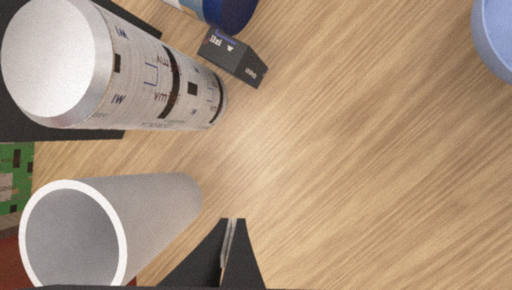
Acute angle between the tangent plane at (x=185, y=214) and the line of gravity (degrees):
6
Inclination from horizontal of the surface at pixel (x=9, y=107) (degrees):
90
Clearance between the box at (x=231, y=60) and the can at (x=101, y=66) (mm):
6
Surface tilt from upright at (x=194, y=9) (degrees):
26
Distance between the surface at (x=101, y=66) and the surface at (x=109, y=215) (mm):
72
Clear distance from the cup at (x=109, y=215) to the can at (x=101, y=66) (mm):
28
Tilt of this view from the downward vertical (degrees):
14
